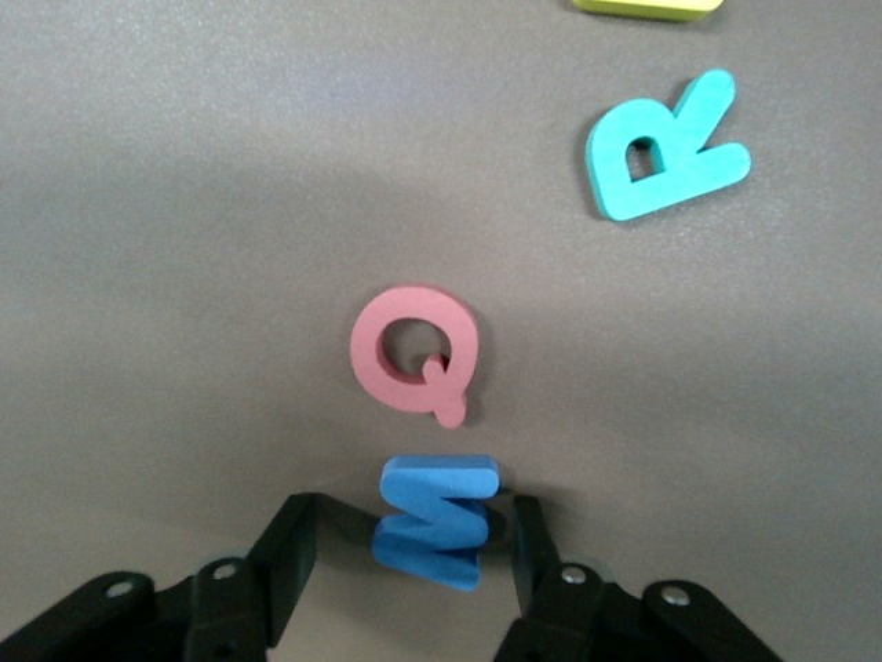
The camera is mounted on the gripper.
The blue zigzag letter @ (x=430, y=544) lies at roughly 0.147 m from the camera.
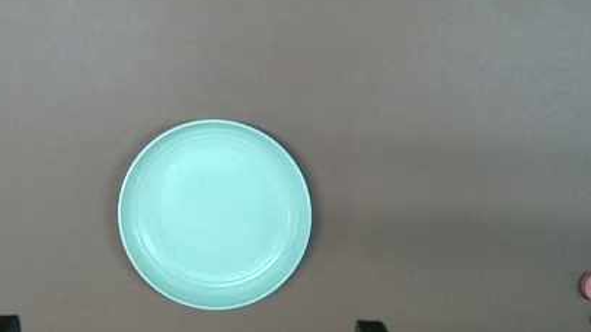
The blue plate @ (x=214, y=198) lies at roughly 0.601 m from the camera.
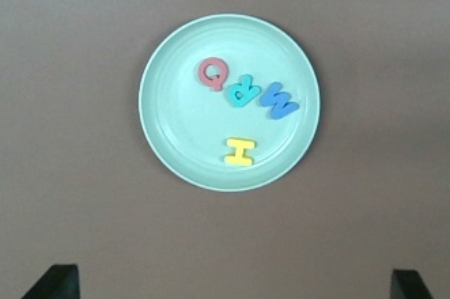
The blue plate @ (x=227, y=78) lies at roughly 0.599 m from the camera.
